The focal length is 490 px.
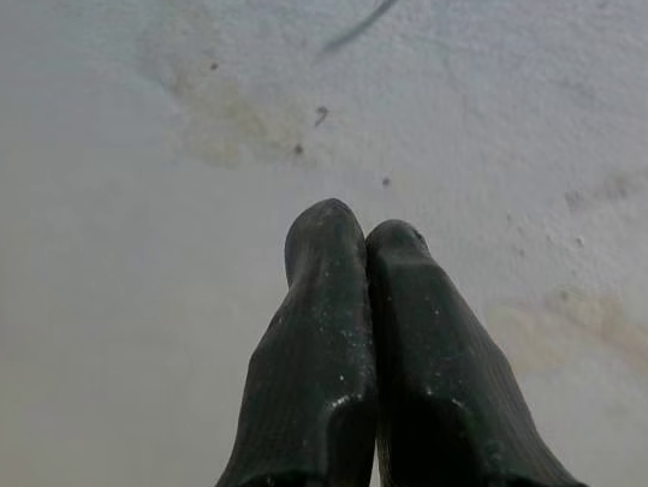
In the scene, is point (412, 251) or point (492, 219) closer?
point (412, 251)

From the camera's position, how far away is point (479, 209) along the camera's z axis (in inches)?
11.10

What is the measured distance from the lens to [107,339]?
395mm

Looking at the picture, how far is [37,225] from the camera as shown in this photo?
14.45 inches

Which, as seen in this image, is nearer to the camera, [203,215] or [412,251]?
[412,251]

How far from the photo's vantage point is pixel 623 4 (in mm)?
228

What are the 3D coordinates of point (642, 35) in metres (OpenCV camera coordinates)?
(0.152, -0.100, 0.231)

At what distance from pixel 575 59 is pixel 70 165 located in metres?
0.322

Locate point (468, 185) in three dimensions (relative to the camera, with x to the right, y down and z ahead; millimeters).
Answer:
(82, -33, 279)

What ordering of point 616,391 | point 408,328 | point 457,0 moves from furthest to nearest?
point 616,391, point 457,0, point 408,328

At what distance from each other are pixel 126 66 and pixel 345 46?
0.141 metres

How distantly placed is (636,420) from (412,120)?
232 millimetres

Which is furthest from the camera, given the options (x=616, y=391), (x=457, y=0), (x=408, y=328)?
(x=616, y=391)

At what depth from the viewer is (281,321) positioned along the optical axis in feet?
0.220

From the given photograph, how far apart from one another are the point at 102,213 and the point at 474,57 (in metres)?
0.267

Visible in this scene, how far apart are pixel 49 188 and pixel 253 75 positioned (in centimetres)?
18.1

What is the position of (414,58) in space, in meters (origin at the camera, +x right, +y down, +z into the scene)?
(0.049, -0.100, 0.261)

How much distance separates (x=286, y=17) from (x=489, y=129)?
5.09 inches

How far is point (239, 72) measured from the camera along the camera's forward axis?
288mm

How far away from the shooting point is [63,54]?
0.308 m

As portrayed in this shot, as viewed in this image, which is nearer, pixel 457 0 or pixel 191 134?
pixel 457 0

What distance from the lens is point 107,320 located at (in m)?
0.387

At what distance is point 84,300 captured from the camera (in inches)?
15.14
